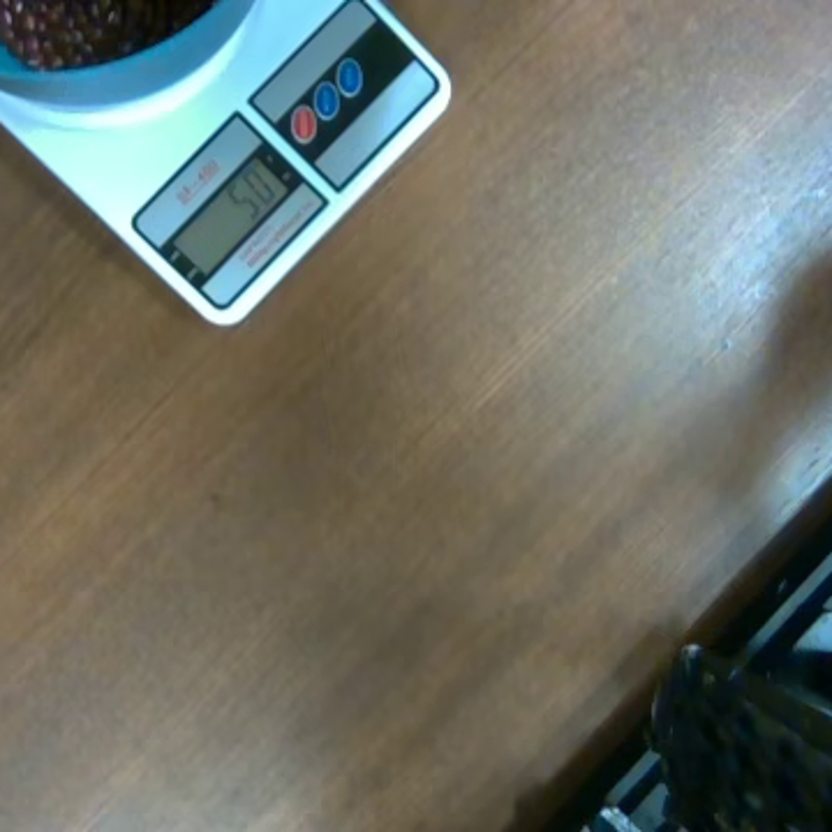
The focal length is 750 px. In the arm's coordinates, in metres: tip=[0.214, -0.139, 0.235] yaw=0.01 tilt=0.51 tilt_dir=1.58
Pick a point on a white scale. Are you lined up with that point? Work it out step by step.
White scale: at (220, 183)
Spot straight below the gripper: (320, 520)
Gap right in the picture ≈ -0.045 m
Gap up in the picture ≈ 0.146 m
Picture right, in the arm's axes = (cos(yaw), sin(yaw)) = (cos(0.01), sin(0.01)) = (1.000, 0.010)
Picture up, in the arm's axes = (-sin(yaw), cos(yaw)) = (-0.010, 1.000)
Move = gap right * picture right + gap up * picture up = -0.045 * (1.000, 0.010) + 0.146 * (-0.010, 1.000) = (-0.046, 0.146) m
Goal = tip + move = (0.214, -0.139) + (-0.046, 0.146) = (0.168, 0.007) m
Distance to move = sqrt((-0.046)^2 + 0.146^2) = 0.153 m
Lined up (within 0.02 m)? 0.153 >= 0.02, so no
